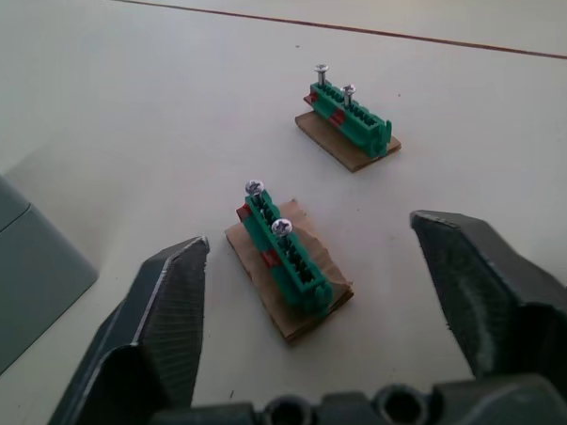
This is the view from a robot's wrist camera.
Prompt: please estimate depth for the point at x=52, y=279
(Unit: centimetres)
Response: 12.1 cm, roughly.

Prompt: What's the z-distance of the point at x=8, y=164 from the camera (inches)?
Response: Roughly 7.3 in from the viewpoint.

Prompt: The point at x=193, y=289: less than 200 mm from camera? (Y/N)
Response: Y

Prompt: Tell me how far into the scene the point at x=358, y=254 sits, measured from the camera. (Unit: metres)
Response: Roughly 0.128 m.

